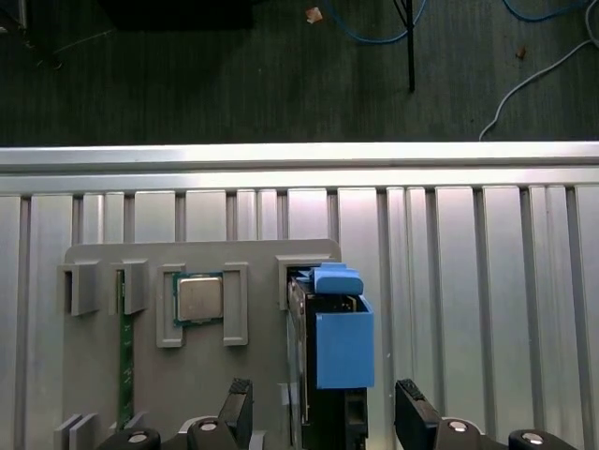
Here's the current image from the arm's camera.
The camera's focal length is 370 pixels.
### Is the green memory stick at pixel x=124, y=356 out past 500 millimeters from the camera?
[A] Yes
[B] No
[B] No

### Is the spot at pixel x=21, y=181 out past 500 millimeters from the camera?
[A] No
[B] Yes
[A] No

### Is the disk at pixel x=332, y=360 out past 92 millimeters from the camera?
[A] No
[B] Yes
[B] Yes

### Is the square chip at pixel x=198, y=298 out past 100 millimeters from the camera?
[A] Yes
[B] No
[A] Yes

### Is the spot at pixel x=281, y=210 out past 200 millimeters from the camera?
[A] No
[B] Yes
[B] Yes

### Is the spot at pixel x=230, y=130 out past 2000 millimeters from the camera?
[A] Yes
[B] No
[B] No

